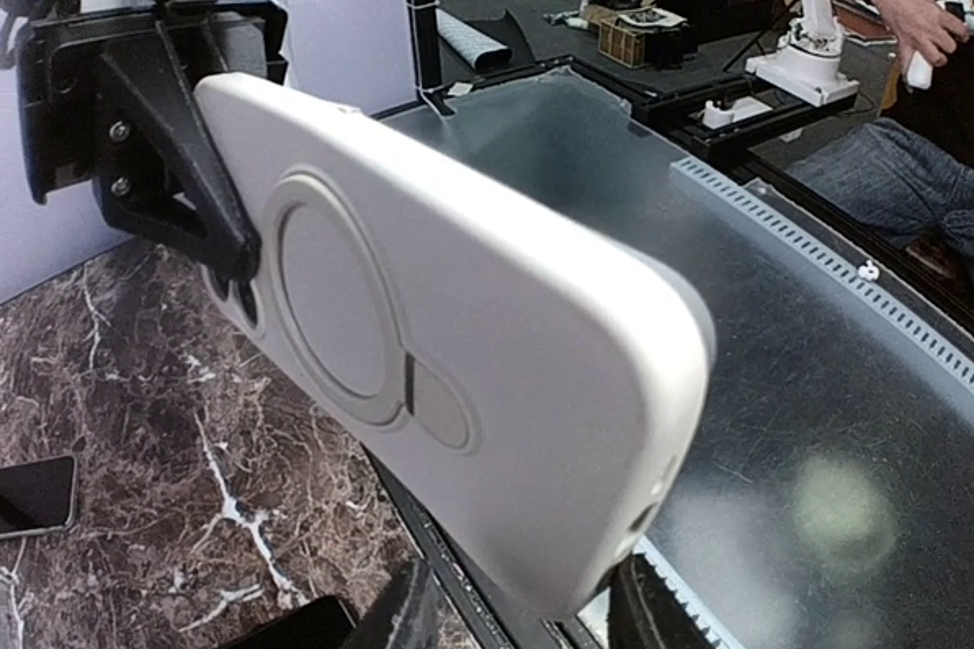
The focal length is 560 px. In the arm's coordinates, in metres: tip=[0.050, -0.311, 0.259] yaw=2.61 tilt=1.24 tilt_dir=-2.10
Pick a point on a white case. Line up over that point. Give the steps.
White case: at (543, 352)
Where the gripper would land: (523, 582)
Error right in the picture ≈ 0.004 m
Error up in the picture ≈ 0.017 m
Picture right, in the arm's axes = (cos(yaw), sin(yaw)) = (cos(2.61), sin(2.61)) = (-0.862, 0.507)
Picture up, in the arm's axes = (-sin(yaw), cos(yaw)) = (-0.507, -0.862)
Move = error right × picture right + error up × picture up = 0.004 × (-0.862, 0.507) + 0.017 × (-0.507, -0.862) = (-0.012, -0.013) m
Goal = tip + move = (0.050, -0.311) + (-0.012, -0.013) = (0.038, -0.324) m
Distance to move = √((-0.012)² + (-0.013)²) = 0.018 m
Already lined up (within 0.02 m)? 0.018 < 0.02, so yes
